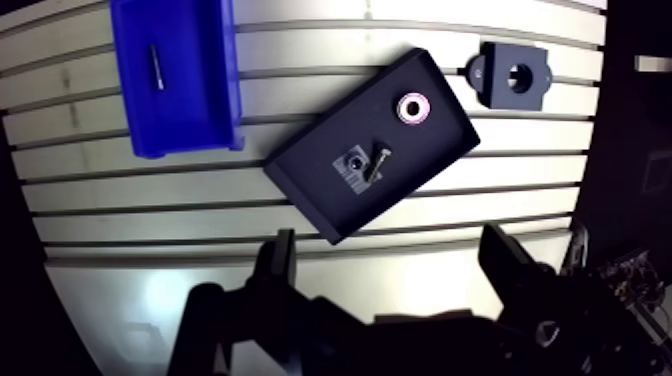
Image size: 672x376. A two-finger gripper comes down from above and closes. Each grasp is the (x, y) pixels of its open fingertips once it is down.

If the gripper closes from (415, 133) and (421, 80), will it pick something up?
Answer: Yes

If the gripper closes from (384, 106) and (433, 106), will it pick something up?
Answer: Yes

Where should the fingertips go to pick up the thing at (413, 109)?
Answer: [[392, 127], [425, 86]]

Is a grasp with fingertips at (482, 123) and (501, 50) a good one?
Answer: No

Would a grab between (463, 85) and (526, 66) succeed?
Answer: No

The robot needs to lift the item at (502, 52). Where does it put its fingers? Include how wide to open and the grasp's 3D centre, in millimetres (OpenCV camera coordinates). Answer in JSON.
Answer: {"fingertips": [[499, 112], [506, 36]], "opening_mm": 90, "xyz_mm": [209, -134, 390]}

